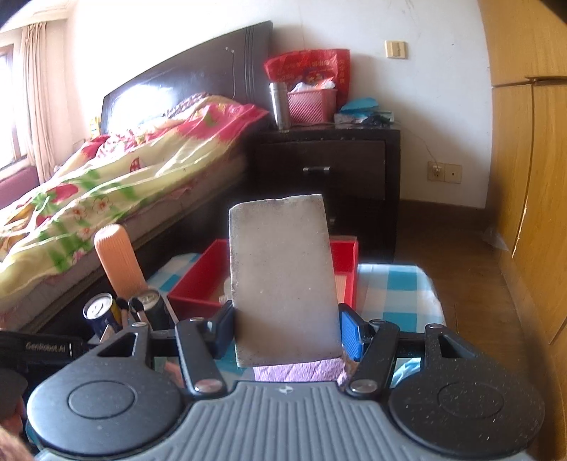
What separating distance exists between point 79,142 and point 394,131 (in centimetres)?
286.6

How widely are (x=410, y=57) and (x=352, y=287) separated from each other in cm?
108.7

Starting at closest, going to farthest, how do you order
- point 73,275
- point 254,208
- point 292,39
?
point 254,208, point 73,275, point 292,39

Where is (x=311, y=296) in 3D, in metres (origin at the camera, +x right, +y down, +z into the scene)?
(0.012, 0.024, 0.125)

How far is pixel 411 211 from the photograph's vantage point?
1.16 m

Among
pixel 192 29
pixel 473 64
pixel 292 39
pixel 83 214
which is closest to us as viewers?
pixel 83 214

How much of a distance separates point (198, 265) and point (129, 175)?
1.257 ft

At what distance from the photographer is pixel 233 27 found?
1.02 metres

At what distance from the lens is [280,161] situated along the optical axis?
899 mm

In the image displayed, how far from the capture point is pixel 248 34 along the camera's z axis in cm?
95.0

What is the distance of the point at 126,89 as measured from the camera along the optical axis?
137.9 centimetres

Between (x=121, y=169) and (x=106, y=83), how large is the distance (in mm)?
1661

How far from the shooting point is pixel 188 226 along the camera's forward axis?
722 millimetres

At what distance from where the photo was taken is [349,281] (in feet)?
1.53

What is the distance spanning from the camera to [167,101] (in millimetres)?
1259

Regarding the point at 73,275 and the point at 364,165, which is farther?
the point at 364,165

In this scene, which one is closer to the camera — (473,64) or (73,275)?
(73,275)

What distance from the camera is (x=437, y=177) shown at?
1047mm

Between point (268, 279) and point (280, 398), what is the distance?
3.03 inches

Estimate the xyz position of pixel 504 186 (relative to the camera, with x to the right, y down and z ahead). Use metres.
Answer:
(0.846, -0.231, 0.741)

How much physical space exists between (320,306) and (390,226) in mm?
812

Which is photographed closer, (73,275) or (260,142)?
(73,275)

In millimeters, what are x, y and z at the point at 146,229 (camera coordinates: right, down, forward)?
(-344, -41, 587)
